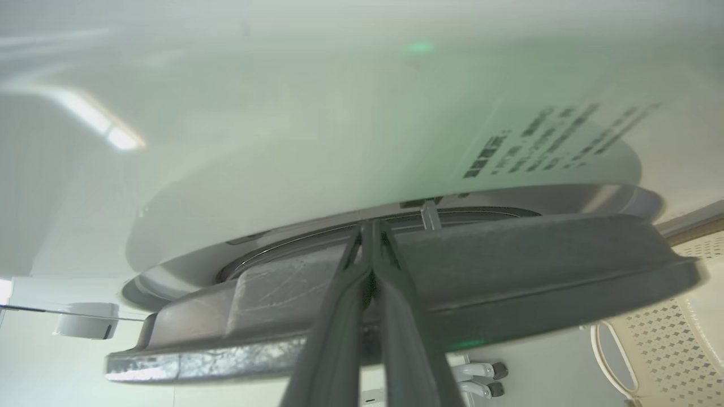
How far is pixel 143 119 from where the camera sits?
5.9 centimetres

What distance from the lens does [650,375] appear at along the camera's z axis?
0.367 metres

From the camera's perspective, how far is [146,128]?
0.200ft

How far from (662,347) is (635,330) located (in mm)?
46

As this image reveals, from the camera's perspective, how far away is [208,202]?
0.086 meters

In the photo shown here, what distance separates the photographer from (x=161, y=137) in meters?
0.063

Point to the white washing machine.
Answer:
[283, 141]

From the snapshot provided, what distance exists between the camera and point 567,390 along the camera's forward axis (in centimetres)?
59.5

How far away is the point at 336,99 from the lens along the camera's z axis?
0.062 metres

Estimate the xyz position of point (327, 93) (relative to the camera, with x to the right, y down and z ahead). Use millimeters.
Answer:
(-7, -28, 60)

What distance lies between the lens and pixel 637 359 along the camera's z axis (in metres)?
0.377

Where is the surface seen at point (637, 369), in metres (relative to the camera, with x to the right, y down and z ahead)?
(0.388, 0.206, 0.372)
